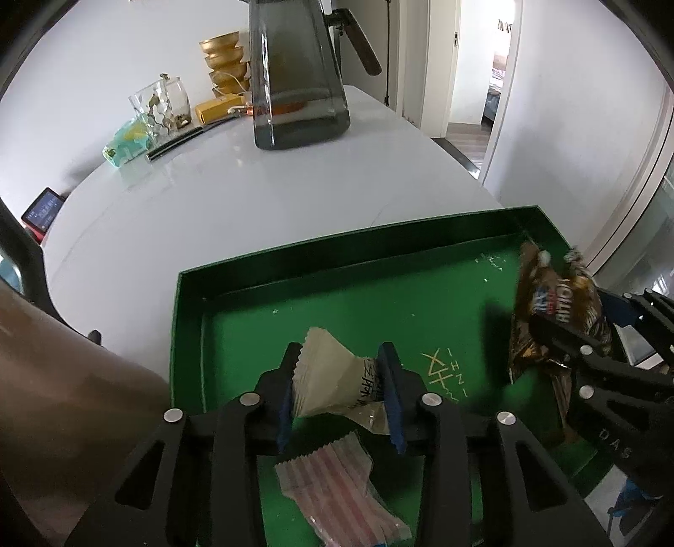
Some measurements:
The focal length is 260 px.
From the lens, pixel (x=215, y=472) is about 1.7 inches away.
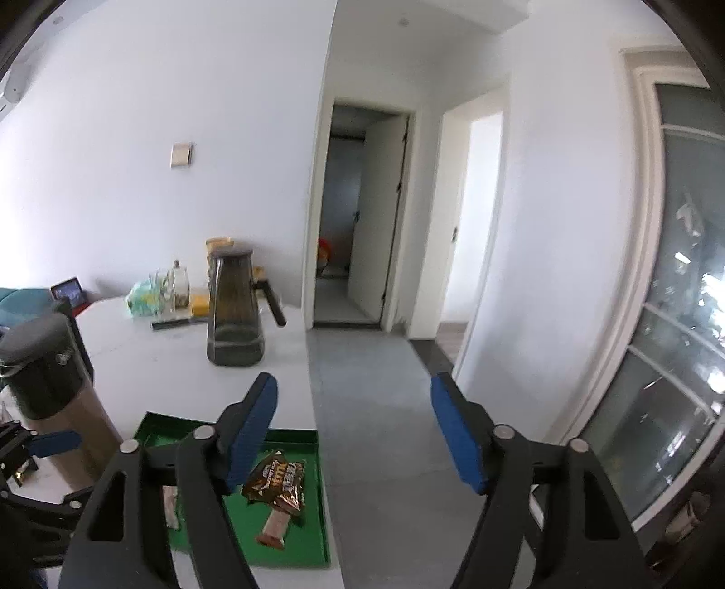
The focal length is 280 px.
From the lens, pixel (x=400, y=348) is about 88.8 inches away.
